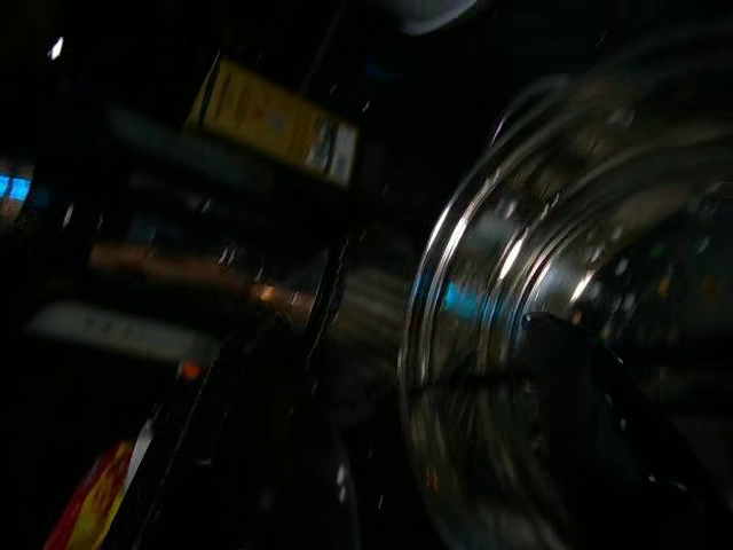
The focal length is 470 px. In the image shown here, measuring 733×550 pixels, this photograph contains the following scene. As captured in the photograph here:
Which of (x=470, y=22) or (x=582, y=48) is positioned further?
(x=470, y=22)

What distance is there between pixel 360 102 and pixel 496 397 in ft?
1.291

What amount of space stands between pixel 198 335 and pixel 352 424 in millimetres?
128

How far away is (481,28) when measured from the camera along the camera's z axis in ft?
1.244

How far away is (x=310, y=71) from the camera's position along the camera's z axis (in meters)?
0.507

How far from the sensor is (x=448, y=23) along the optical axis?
0.410m

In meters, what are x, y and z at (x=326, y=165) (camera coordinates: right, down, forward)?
(-0.040, -0.096, 0.422)

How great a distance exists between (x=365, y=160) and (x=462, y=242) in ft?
0.747

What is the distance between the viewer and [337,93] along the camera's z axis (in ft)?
1.689

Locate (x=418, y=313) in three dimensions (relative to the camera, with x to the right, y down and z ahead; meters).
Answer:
(0.026, 0.023, 0.248)

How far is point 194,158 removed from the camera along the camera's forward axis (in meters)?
0.318

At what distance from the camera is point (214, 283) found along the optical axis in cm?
31.0

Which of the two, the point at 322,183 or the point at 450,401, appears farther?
the point at 322,183

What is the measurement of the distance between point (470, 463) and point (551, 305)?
84 millimetres

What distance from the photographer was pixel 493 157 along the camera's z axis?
0.727 feet

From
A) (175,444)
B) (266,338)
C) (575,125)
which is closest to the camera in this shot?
(175,444)

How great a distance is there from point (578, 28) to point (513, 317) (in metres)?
0.188

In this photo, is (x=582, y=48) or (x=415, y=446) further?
(x=582, y=48)

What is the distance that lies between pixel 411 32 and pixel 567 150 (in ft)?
1.025

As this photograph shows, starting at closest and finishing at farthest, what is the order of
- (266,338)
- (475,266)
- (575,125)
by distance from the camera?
1. (266,338)
2. (575,125)
3. (475,266)

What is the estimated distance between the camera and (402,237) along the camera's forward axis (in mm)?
335

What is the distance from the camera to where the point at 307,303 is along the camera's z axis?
1.137 feet

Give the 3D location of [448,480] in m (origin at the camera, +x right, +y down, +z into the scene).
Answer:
(0.035, 0.093, 0.205)
